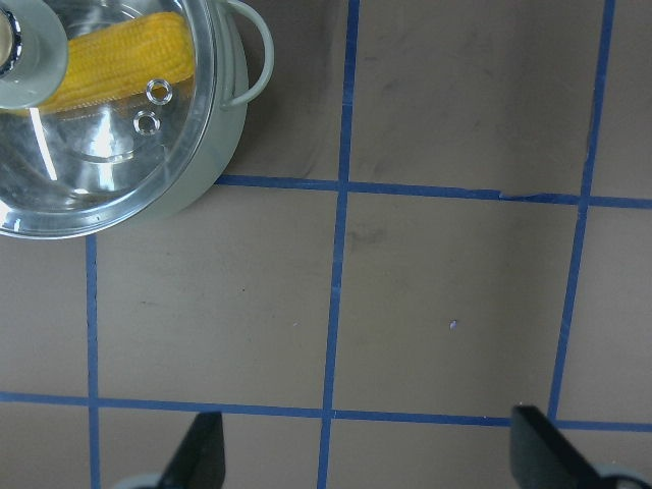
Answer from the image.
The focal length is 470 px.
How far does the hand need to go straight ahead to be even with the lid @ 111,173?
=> 0.24 m.
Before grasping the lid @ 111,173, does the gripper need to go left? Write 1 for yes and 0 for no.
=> 1
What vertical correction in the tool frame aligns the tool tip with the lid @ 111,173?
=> Up: 0.10 m.
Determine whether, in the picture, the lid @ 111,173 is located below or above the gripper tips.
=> Above.
